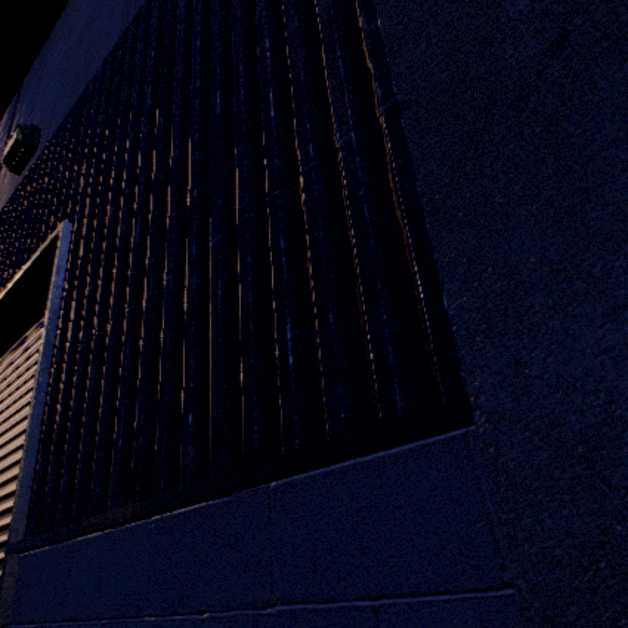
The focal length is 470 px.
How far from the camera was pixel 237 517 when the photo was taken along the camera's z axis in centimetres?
131

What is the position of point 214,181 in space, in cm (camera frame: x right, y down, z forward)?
(-40, -54, 200)

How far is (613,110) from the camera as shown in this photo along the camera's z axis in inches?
27.7

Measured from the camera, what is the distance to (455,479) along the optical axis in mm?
901

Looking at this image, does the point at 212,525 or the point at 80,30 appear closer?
the point at 212,525

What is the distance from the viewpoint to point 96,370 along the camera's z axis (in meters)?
2.30

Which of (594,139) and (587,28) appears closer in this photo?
(594,139)

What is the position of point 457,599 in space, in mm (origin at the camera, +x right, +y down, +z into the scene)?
(266, 528, 830)

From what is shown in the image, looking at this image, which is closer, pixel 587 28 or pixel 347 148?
pixel 587 28

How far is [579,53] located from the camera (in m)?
0.77

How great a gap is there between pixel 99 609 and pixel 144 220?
5.50 ft

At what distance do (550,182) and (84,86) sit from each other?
4376 millimetres

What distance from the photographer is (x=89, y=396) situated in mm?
2275

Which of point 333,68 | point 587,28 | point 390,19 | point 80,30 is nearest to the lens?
point 587,28

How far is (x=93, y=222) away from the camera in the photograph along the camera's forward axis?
2.96 m

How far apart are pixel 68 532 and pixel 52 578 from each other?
0.30 metres

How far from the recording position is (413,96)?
1.03 meters

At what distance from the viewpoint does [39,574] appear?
2.11 metres

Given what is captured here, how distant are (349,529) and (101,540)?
124cm

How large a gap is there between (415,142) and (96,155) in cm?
294

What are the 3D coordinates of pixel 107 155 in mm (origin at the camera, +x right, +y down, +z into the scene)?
(-1296, -991, 3152)

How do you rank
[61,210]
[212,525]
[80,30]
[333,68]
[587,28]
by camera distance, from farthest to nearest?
[80,30], [61,210], [333,68], [212,525], [587,28]

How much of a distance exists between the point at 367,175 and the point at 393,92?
253 mm
